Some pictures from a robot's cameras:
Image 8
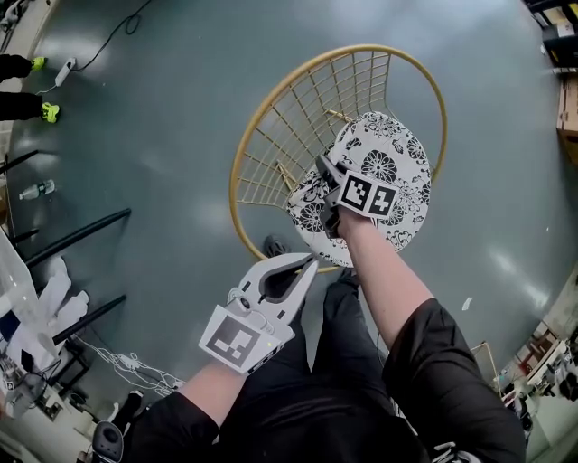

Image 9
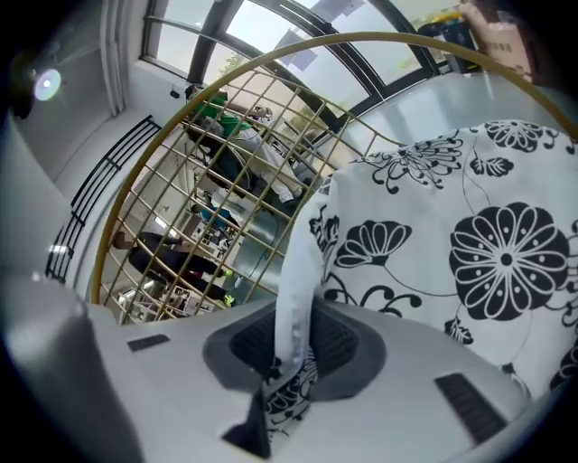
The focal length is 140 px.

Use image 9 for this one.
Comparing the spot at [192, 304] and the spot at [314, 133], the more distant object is the spot at [192, 304].
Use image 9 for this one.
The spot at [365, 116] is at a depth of 1.35 metres.
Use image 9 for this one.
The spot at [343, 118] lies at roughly 1.61 metres from the camera.
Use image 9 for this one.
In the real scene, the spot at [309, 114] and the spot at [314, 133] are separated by 0.32 metres, point to point.
